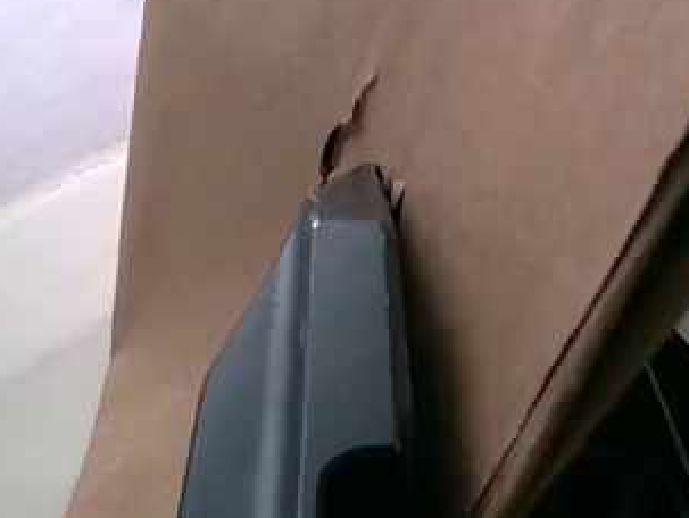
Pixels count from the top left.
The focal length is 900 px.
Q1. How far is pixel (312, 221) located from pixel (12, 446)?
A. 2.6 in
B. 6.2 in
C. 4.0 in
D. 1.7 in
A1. C

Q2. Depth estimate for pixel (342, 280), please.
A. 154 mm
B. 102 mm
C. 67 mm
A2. C

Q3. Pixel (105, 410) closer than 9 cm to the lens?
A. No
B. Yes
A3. A

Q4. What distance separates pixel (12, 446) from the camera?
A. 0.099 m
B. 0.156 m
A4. B

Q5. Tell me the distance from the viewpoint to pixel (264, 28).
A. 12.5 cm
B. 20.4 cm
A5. A

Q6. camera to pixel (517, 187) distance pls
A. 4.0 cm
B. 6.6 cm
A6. B

